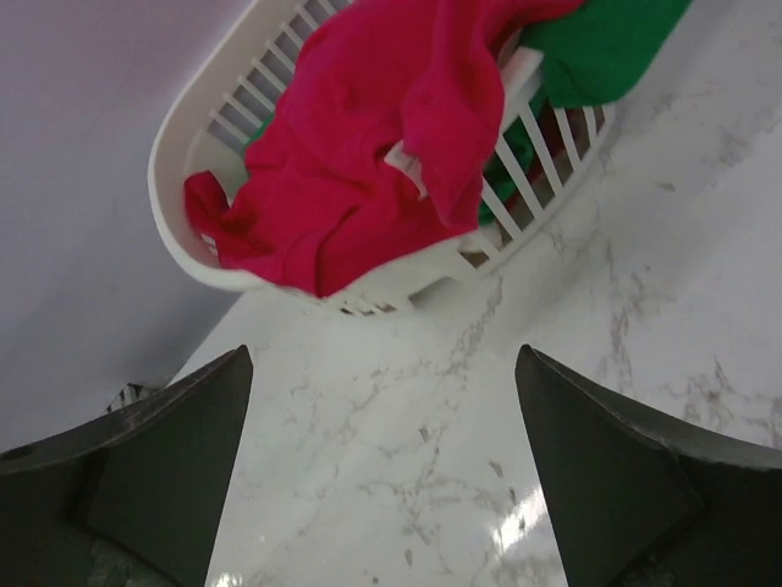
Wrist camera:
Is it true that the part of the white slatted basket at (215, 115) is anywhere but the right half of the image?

Yes

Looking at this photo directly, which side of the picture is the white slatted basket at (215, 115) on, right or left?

Left

